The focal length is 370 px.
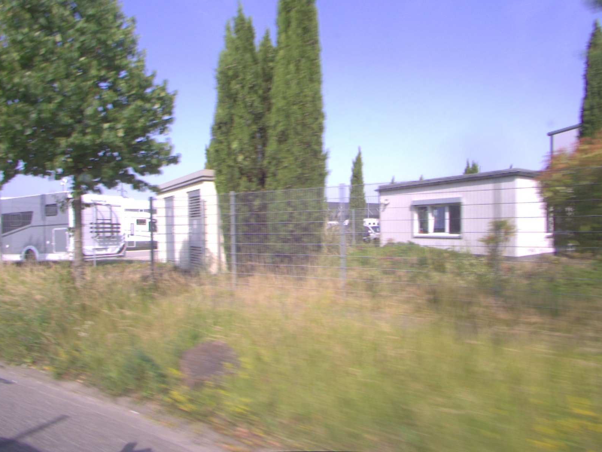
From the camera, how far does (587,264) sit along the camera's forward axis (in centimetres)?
1059

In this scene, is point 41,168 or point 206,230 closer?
point 41,168

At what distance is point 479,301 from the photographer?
5573 mm

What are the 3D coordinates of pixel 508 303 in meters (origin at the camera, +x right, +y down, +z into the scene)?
(3.17, 1.14, 5.52)

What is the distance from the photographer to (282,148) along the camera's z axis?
8028 millimetres

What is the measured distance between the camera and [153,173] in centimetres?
601

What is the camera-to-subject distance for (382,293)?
20.8 ft

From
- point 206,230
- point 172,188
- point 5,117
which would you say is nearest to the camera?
point 5,117

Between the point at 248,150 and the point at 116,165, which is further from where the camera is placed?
the point at 248,150

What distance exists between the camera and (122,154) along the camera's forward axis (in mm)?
5374

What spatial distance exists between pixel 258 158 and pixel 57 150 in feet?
14.2

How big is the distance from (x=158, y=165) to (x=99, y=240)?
34.6 feet

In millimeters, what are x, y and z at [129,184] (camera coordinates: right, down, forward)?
(-2782, -647, 6142)

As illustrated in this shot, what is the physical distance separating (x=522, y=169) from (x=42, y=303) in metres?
13.0

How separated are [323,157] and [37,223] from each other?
12.2m

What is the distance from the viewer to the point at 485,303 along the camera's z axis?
5736 mm

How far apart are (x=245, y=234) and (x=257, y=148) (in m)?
2.03

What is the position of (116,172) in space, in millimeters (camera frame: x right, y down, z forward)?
(-2641, -735, 5434)

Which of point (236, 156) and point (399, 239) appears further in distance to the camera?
point (399, 239)

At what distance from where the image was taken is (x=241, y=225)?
27.5 feet

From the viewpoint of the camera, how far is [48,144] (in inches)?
227

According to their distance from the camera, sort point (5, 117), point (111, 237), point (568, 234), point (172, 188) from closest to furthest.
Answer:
point (5, 117) < point (568, 234) < point (172, 188) < point (111, 237)

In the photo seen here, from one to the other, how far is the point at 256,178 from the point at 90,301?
13.4 feet
